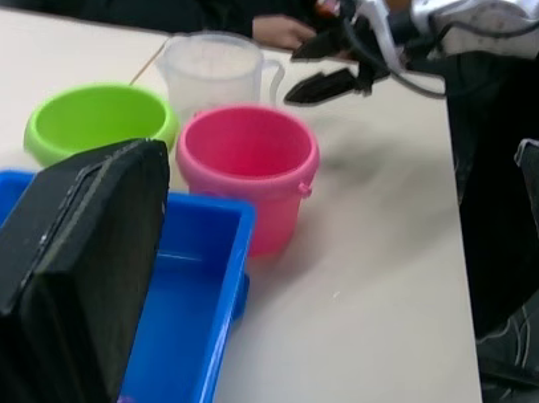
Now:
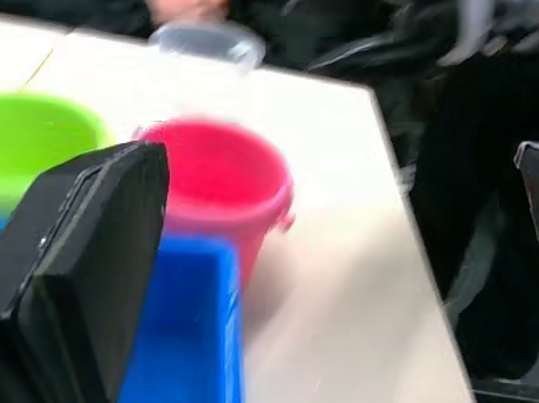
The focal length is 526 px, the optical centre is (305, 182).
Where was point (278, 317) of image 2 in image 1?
[308, 289]
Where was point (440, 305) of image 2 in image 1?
[467, 288]
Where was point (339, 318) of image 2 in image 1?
[365, 293]
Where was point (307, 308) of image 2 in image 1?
[337, 283]
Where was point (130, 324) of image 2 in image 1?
on the gripper
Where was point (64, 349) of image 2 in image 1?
on the gripper
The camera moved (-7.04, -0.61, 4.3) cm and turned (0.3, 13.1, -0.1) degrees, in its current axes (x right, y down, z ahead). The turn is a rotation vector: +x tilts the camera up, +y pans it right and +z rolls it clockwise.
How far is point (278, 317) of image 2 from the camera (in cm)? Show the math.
In image 1: (308, 289)
Lens distortion: small
Without the rotation = (308, 289) rotated by (-0.3, -13.1, 0.1) degrees = (185, 295)
Parallax in x = 185 - 278 = -93 px
Pixels from centre = 185 - 305 = -120 px
Depth = (focal length * move right - pixels from centre * move ahead) / parallax = (526 * (-7.04) - (-120) * 4.3) / (-93) = (-3703.04 - (-516)) / (-93) = -3187.04 / (-93) = 34.3 cm
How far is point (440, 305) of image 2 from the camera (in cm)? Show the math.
In image 1: (467, 288)
Lens distortion: small
Without the rotation = (467, 288) rotated by (-0.3, -13.1, 0.1) degrees = (342, 287)
Parallax in x = 342 - 440 = -98 px
Pixels from centre = 342 - 305 = 37 px
Depth = (focal length * move right - pixels from centre * move ahead) / parallax = (526 * (-7.04) - 37 * 4.3) / (-98) = (-3703.04 - 159.1) / (-98) = -3862.14 / (-98) = 39.4 cm
